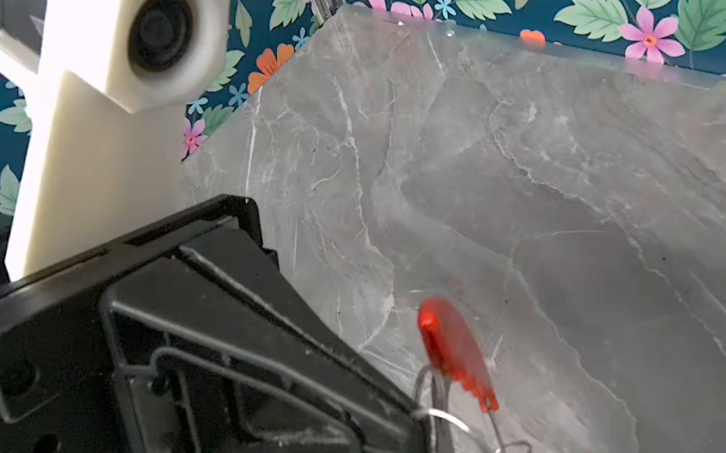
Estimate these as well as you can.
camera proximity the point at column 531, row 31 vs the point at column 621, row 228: The point at column 621, row 228
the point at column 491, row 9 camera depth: 64.2 centimeters
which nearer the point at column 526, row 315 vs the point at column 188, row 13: The point at column 188, row 13
